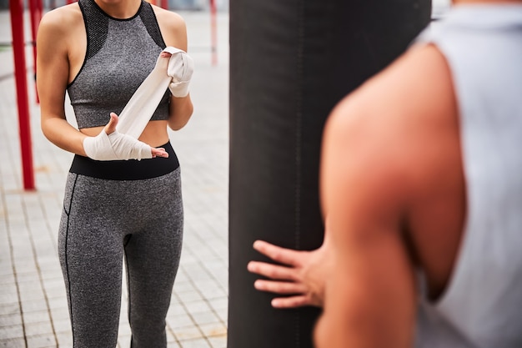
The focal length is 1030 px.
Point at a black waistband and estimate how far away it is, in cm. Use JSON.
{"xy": [127, 167], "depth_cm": 253.3}
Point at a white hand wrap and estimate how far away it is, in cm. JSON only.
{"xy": [156, 91], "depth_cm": 253.1}
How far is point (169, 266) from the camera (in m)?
2.637
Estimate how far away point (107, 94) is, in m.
2.504
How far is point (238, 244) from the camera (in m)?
2.234
